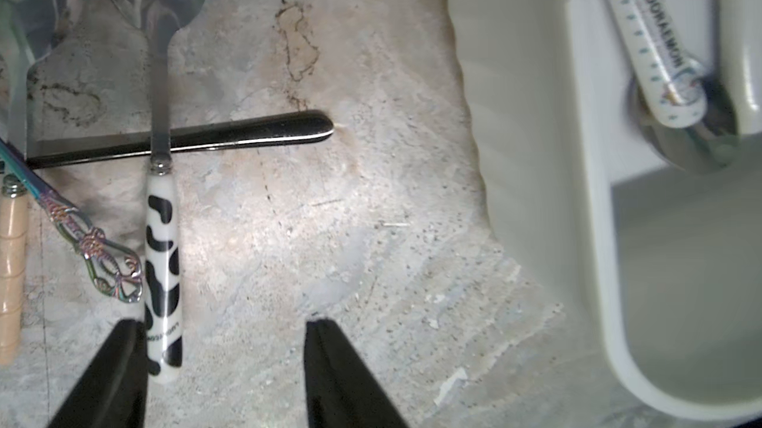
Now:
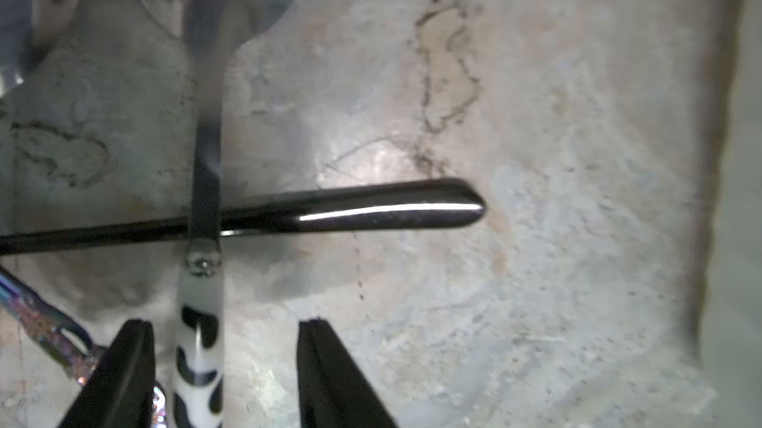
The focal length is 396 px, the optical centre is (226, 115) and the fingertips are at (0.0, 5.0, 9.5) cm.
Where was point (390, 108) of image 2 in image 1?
[268, 67]
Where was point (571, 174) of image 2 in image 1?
[385, 105]
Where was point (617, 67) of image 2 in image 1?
[396, 37]
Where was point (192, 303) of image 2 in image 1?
[155, 193]
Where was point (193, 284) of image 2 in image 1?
[155, 181]
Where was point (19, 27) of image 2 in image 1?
[47, 28]
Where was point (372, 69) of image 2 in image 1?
[254, 43]
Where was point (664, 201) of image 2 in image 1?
[447, 120]
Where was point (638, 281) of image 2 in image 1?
[446, 177]
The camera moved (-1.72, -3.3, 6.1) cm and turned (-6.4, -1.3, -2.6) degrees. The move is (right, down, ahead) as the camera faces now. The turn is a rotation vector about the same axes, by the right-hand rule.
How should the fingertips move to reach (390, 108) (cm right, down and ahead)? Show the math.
In image 1: (268, 67)
Lens distortion: small
Corrected for the turn = (268, 67) rotated by (6.4, 1.3, 2.6) degrees = (281, 23)
Shift in x = 281 - 390 = -109 px
Pixels from centre = 281 - 226 = 55 px
Depth = (focal length * move right - pixels from centre * move ahead) / shift = (396 * (-1.72) - 55 * 6.1) / (-109) = (-681.12 - 335.5) / (-109) = -1016.62 / (-109) = 9.3 cm
Right of the camera = (x - centre x) * depth / focal length = (390 - 226) * 9.3 / 396 = 3.9 cm
Down from the camera = (y - centre y) * depth / focal length = (108 - 115) * 9.3 / 396 = -0.2 cm
From the fingertips = (right, down, depth) - fingertips = (3.9, -0.2, 9.3) - (0.0, 5.0, 9.5) = (3.9, -5.2, -0.2) cm
Between the fingers? no
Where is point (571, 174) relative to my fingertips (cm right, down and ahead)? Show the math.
In image 1: (385, 105)
Lens distortion: small
Corrected for the turn = (385, 105) rotated by (6.4, 1.3, 2.6) degrees = (398, 68)
Shift in x = 398 - 571 = -173 px
Pixels from centre = 398 - 226 = 172 px
Depth = (focal length * move right - pixels from centre * move ahead) / shift = (396 * (-1.72) - 172 * 6.1) / (-173) = (-681.12 - 1049.2) / (-173) = -1730.32 / (-173) = 10.0 cm
Right of the camera = (x - centre x) * depth / focal length = (571 - 226) * 10.0 / 396 = 8.7 cm
Down from the camera = (y - centre y) * depth / focal length = (174 - 115) * 10.0 / 396 = 1.5 cm
From the fingertips = (right, down, depth) - fingertips = (8.7, 1.5, 10.0) - (0.0, 5.0, 9.5) = (8.7, -3.5, 0.5) cm
Between the fingers? no
